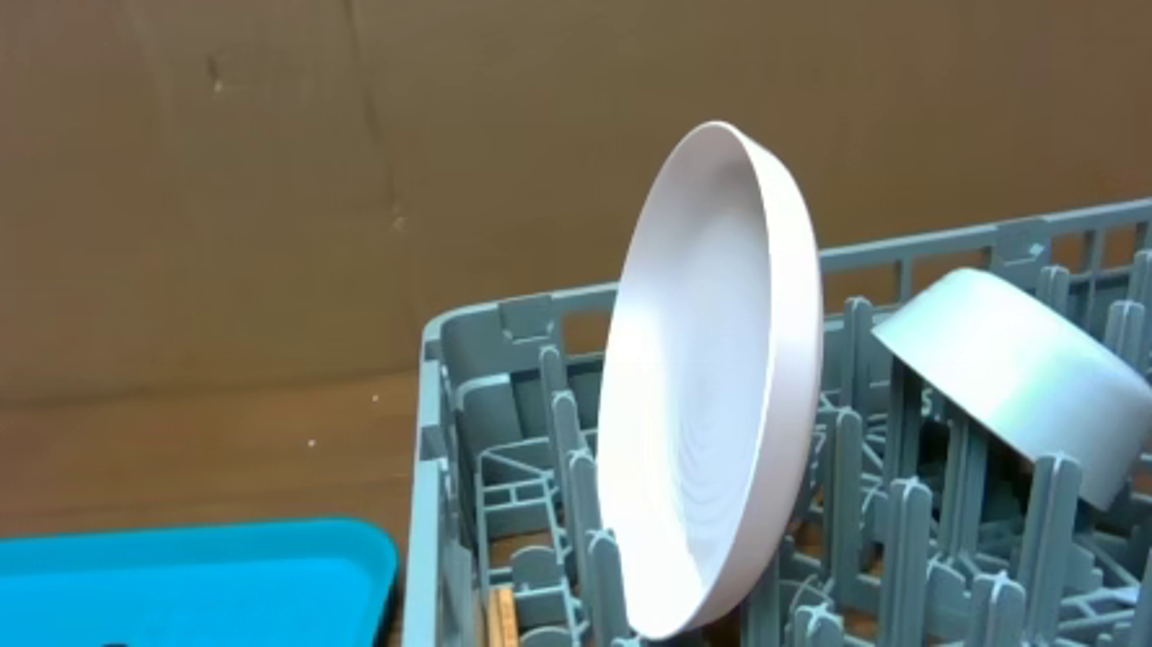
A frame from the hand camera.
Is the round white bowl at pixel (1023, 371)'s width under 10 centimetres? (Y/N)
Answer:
Y
